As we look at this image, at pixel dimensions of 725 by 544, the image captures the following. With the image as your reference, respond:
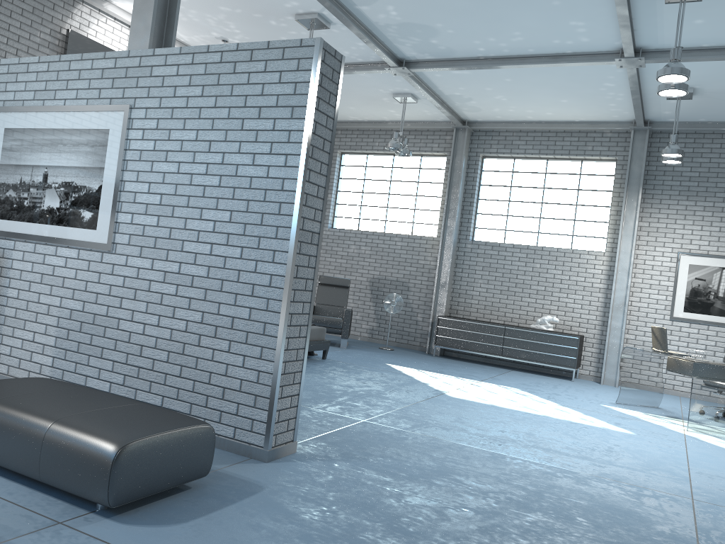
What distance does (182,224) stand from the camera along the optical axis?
4048 mm

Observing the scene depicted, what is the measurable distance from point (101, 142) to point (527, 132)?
7.69 m

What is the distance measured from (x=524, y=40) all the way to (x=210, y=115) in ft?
14.4

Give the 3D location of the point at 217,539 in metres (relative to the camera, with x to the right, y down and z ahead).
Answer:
(-0.59, 1.09, 2.56)

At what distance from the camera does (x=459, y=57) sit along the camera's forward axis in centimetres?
780

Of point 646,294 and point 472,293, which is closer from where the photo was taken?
point 646,294

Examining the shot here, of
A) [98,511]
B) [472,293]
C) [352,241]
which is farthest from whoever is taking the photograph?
[352,241]

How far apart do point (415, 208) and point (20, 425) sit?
9.13 metres

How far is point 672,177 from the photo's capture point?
9425mm

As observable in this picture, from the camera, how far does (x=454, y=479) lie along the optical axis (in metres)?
3.77

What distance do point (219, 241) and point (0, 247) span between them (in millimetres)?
2116

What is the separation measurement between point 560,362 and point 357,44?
17.8ft

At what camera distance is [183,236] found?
159 inches

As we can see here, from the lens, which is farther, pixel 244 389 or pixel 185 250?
pixel 185 250

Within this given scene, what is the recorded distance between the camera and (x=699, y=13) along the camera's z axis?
232 inches

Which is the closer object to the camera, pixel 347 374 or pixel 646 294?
pixel 347 374

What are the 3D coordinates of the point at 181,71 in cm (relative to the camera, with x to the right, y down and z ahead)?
(-119, -132, 414)

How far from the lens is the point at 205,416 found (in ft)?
12.7

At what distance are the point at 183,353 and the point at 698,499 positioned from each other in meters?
3.41

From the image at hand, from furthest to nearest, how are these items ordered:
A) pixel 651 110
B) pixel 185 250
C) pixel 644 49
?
pixel 651 110 > pixel 644 49 > pixel 185 250

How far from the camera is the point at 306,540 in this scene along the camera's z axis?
2657 millimetres

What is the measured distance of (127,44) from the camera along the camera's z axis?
796cm

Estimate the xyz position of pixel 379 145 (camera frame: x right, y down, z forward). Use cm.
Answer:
(32, -234, 1161)
